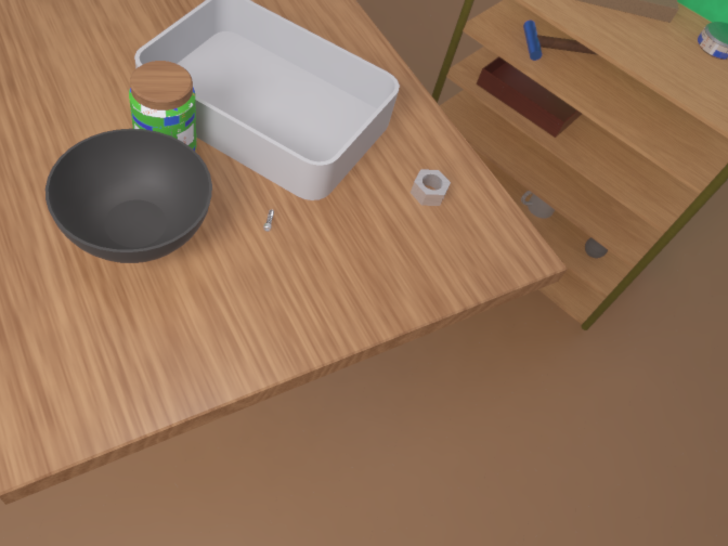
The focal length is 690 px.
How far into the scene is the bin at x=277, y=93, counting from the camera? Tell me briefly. Around 87.8cm.
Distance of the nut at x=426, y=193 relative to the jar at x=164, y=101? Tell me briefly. About 31.0cm, straight-line.
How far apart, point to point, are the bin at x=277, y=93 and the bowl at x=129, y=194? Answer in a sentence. The distance is about 24.7cm.
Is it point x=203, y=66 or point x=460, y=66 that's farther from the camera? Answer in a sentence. It's point x=460, y=66.
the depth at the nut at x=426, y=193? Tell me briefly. Approximately 80.4cm.
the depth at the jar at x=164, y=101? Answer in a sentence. Its depth is about 69.9cm.
